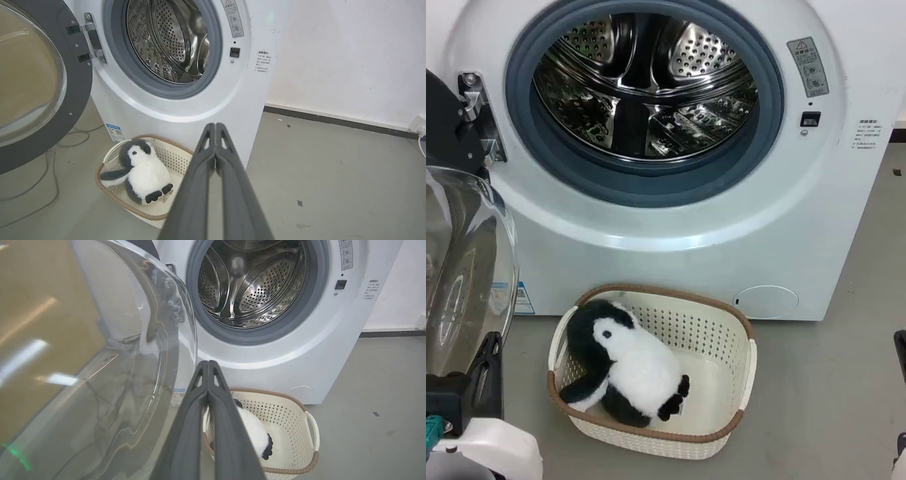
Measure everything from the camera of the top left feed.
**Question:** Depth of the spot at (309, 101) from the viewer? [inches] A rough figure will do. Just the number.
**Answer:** 36

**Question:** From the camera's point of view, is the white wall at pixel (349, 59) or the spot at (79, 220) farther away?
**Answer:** white wall at pixel (349, 59)

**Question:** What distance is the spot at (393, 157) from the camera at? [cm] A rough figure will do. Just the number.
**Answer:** 77

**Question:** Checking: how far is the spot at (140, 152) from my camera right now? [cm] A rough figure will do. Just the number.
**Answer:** 54

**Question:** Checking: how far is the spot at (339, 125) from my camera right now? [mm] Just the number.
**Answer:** 954

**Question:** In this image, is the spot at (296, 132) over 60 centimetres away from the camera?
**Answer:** Yes

